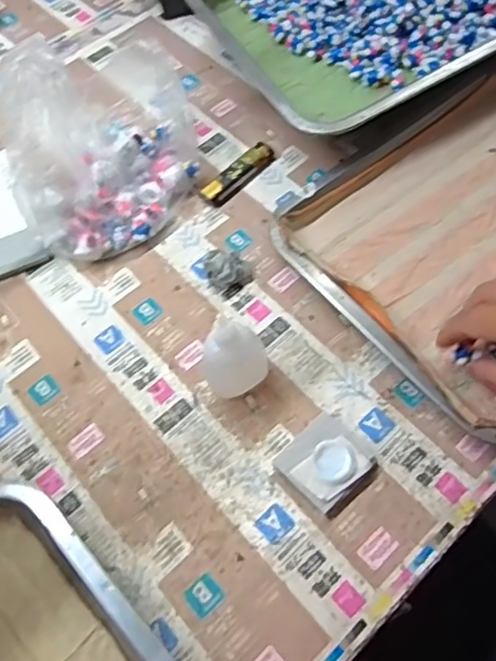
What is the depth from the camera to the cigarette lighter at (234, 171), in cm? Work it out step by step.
Edges: (205, 201), (270, 146)
Actual size parallel to the image plane ≈ 7.6 cm
Apparent size = √((270 - 205)² + (201 - 146)²) = 85 px
Focal length ≈ 600 px
Distance from the camera = focal length · actual size / apparent size = 600 · 7.6 / 85 = 53.6 cm
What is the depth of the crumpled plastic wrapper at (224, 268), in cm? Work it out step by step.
Edges: (203, 270), (253, 270)
Actual size parallel to the image plane ≈ 4.0 cm
Apparent size = 253 - 203 = 50 px
Distance from the camera = focal length · actual size / apparent size = 600 · 4.0 / 50 = 48.0 cm
